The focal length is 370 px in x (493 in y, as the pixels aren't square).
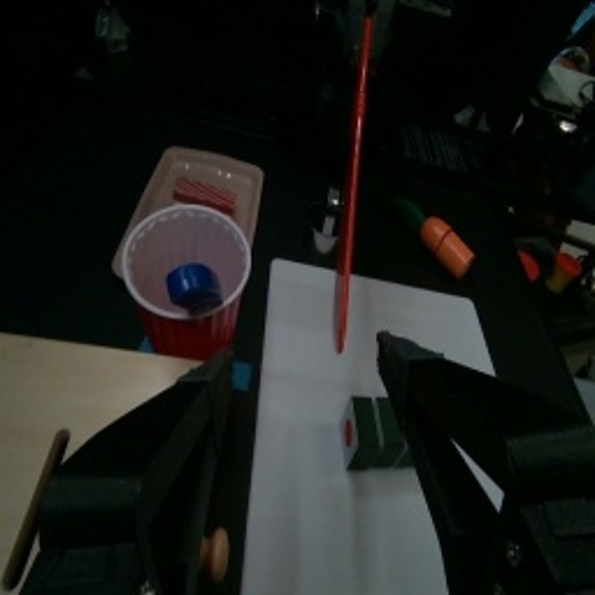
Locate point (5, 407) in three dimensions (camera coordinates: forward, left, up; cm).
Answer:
(21.2, 17.2, -4.7)

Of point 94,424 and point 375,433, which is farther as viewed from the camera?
point 375,433

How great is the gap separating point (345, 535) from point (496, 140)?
2.286 ft

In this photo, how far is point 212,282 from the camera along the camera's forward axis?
257mm

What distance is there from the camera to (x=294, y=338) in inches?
16.51

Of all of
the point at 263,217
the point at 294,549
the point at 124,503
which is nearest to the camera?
the point at 124,503

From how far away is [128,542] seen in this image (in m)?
0.069

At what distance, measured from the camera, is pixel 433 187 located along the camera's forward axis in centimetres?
63.8

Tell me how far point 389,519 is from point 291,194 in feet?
1.188

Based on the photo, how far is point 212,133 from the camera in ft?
1.945

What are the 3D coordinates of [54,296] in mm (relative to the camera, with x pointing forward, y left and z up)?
(392, 265, 3)

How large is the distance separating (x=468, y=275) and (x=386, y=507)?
1.019 feet

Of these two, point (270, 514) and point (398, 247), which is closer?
point (270, 514)

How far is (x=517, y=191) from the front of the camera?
0.664 meters

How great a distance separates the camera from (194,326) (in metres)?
0.281

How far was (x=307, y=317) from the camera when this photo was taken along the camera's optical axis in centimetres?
43.9

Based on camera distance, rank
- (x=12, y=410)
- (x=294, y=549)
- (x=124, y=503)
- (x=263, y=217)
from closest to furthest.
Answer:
(x=124, y=503) < (x=12, y=410) < (x=294, y=549) < (x=263, y=217)

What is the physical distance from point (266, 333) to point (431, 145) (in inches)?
18.84

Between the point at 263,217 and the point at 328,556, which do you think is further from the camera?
the point at 263,217

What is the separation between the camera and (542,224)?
0.677 meters

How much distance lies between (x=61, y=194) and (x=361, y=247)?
1.323 feet

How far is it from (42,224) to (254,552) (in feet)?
1.247

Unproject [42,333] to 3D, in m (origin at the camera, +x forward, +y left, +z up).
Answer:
(0.368, 0.261, -0.026)
